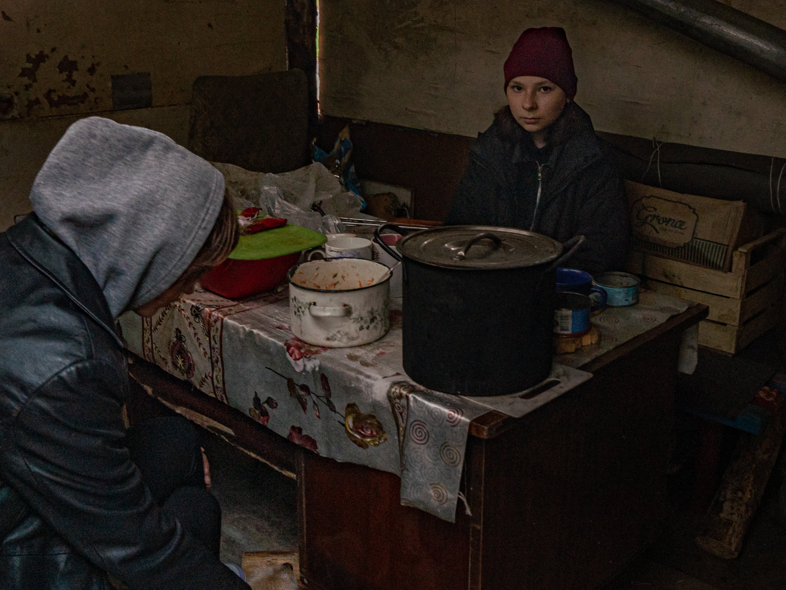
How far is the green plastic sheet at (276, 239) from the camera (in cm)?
268.9
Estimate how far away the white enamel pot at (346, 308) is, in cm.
224.0
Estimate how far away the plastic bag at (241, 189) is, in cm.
407.0
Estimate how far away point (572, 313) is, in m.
2.258
